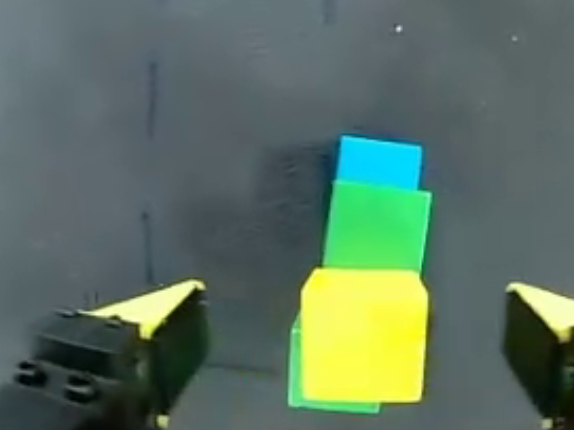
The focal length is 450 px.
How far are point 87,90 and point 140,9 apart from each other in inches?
1.92

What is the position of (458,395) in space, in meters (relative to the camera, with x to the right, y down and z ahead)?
(0.078, 0.091, 0.193)

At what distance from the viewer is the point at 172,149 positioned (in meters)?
0.202

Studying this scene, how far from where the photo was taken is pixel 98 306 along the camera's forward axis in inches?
8.51

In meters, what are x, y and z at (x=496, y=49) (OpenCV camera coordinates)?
(0.094, -0.072, 0.174)

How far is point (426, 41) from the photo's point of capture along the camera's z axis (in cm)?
17.9

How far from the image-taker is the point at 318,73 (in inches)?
7.40

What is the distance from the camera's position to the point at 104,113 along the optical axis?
20.6cm

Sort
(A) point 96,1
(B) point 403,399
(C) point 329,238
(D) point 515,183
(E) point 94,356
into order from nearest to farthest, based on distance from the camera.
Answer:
(E) point 94,356, (B) point 403,399, (C) point 329,238, (D) point 515,183, (A) point 96,1

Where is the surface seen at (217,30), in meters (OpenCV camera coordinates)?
(-0.034, -0.084, 0.193)

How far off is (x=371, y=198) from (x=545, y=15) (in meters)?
0.133

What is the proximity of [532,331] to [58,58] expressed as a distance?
9.51 inches

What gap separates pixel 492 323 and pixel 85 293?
0.200 meters

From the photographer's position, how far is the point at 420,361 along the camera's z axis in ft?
0.344

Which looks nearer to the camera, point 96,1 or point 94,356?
point 94,356

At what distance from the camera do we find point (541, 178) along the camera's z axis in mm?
177

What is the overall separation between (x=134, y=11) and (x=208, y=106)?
0.217 ft

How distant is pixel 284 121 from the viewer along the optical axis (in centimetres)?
19.3

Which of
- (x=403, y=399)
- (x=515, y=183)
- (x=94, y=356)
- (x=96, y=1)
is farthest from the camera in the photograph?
(x=96, y=1)

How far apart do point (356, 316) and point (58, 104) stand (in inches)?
7.49

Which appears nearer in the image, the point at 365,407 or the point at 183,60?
the point at 365,407

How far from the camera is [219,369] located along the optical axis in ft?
0.687

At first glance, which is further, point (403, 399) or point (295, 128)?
point (295, 128)
